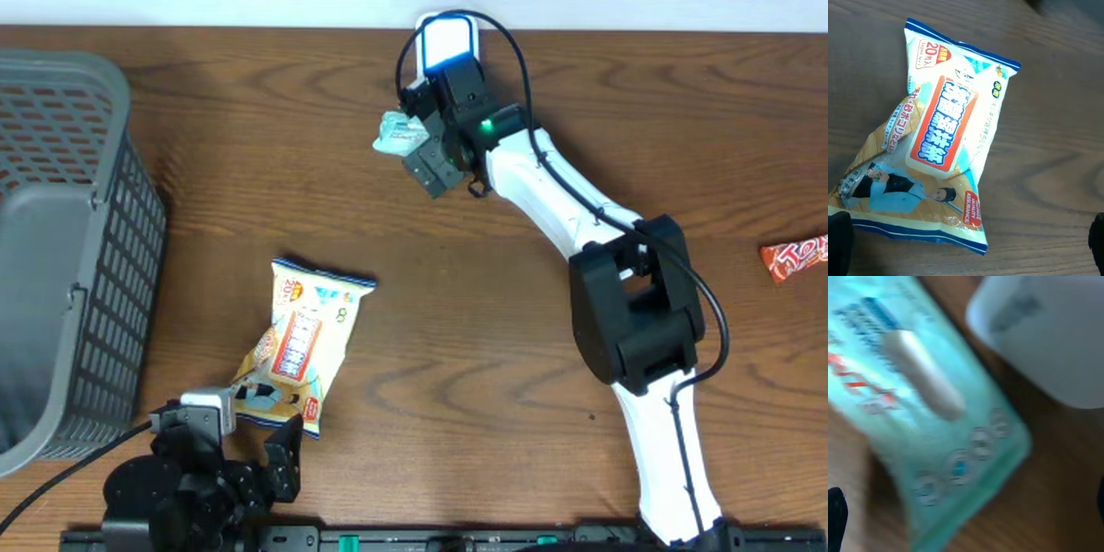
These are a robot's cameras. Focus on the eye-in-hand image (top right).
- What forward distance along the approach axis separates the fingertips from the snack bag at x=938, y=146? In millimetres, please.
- Approx. 129 millimetres.
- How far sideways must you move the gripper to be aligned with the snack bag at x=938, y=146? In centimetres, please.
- Best guess: 2.9 centimetres to the left.
